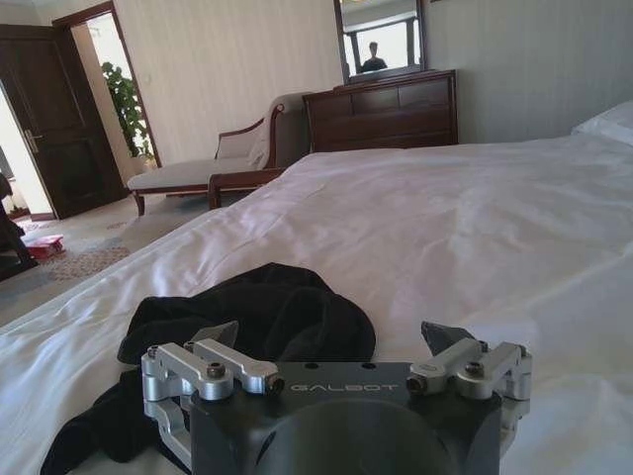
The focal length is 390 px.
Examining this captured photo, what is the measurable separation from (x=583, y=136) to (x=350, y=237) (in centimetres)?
101.6

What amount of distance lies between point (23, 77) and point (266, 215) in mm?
4404

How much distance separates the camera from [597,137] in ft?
3.90

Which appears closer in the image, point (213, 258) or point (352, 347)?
point (352, 347)

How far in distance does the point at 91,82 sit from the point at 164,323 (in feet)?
17.06

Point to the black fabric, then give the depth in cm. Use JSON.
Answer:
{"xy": [257, 317], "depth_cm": 44.1}

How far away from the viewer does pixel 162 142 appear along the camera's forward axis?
433.8 centimetres

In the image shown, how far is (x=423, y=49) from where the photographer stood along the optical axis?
3010 millimetres

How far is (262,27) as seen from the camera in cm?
343.5

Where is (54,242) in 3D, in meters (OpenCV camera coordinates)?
(-2.149, 0.026, 3.233)

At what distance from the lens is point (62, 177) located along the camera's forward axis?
14.108 ft

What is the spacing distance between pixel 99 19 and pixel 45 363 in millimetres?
4961

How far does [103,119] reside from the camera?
4706 millimetres

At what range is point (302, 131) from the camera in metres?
3.38

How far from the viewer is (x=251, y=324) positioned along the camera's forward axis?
439 millimetres

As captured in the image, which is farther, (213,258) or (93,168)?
(93,168)

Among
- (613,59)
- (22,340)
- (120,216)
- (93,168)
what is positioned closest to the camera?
(22,340)

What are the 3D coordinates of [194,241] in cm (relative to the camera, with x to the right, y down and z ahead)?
(-26.7, 0.5, 88.9)
